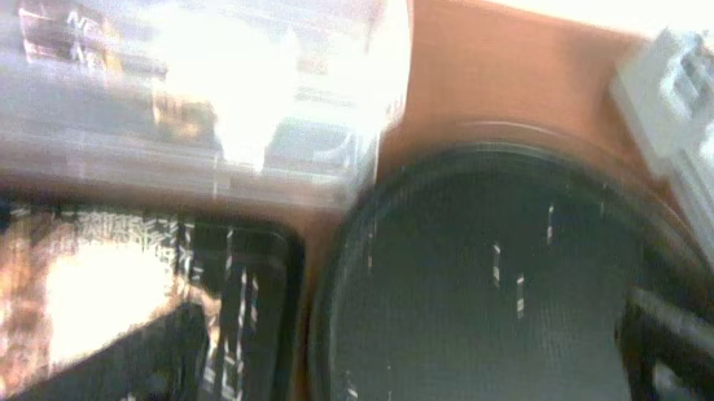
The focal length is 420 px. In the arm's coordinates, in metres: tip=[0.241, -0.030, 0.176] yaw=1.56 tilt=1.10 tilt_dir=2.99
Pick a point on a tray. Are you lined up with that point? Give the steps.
Tray: at (246, 285)
Spot straight below the gripper: below the picture
Offset right in the picture ≈ -0.056 m
Offset up in the picture ≈ 0.065 m
Picture right, in the arm's axes = (cos(yaw), sin(yaw)) = (cos(1.56), sin(1.56)) = (0.011, 1.000)
Picture up, in the arm's axes = (-sin(yaw), cos(yaw)) = (-1.000, 0.011)
Move = offset right × picture right + offset up × picture up = -0.056 × (0.011, 1.000) + 0.065 × (-1.000, 0.011) = (-0.066, -0.055) m
Goal = tip + move = (0.241, -0.030) + (-0.066, -0.055) = (0.175, -0.085) m
Distance to move = √((-0.066)² + (-0.055)²) = 0.086 m
Lined up (within 0.02 m)? 0.086 ≥ 0.02, so no
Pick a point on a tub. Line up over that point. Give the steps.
Tub: at (324, 78)
Spot straight below the gripper: below the picture
Offset right in the picture ≈ -0.034 m
Offset up in the picture ≈ 0.259 m
Picture right, in the arm's axes = (cos(yaw), sin(yaw)) = (cos(1.56), sin(1.56)) = (0.011, 1.000)
Picture up, in the arm's axes = (-sin(yaw), cos(yaw)) = (-1.000, 0.011)
Move = offset right × picture right + offset up × picture up = -0.034 × (0.011, 1.000) + 0.259 × (-1.000, 0.011) = (-0.259, -0.031) m
Goal = tip + move = (0.241, -0.030) + (-0.259, -0.031) = (-0.018, -0.061) m
Distance to move = √((-0.259)² + (-0.031)²) = 0.261 m
Lined up to begin with (within 0.02 m)? 0.261 ≥ 0.02, so no
